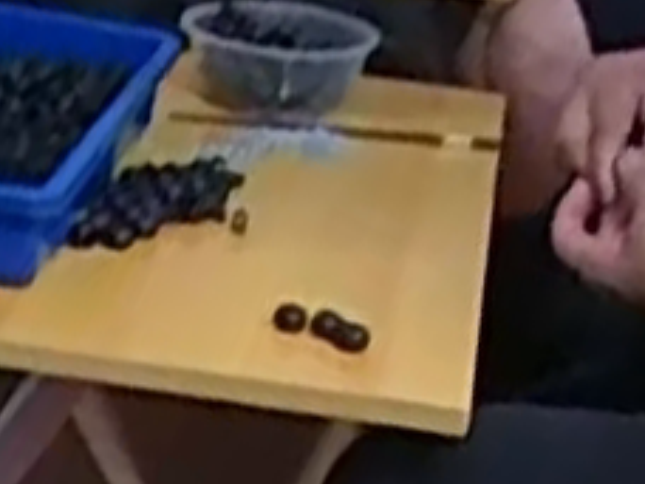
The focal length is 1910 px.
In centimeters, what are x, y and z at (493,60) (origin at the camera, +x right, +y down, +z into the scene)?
(19.0, -20.1, 213.0)

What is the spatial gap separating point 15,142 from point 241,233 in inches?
6.97

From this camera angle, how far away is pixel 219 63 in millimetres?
1413

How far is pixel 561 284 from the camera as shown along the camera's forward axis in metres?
1.15

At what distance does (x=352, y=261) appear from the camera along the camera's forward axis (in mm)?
1207

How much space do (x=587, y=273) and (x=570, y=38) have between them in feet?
2.65

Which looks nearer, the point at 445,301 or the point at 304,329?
the point at 304,329

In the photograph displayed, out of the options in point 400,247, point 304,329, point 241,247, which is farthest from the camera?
point 400,247

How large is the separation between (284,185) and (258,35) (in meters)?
0.16

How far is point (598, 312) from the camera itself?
3.740 ft

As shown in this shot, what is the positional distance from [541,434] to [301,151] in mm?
371

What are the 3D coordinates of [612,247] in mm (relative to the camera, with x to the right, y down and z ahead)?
(171, 3, 1129)

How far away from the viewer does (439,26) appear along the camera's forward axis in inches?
83.49

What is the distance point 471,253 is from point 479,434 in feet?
0.91

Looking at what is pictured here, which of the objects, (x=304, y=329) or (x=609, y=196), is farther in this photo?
(x=609, y=196)

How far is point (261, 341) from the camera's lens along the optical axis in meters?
1.03

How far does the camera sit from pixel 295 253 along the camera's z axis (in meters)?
1.19

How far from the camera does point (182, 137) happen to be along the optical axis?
1.34 metres

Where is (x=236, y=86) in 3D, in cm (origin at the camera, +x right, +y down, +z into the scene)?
(-6.4, -11.5, 141.0)

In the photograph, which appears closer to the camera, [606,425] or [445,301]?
[606,425]

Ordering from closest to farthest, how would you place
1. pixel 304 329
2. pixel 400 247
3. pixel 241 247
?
pixel 304 329, pixel 241 247, pixel 400 247

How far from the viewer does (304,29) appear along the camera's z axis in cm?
138.3

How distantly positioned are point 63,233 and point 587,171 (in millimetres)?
358
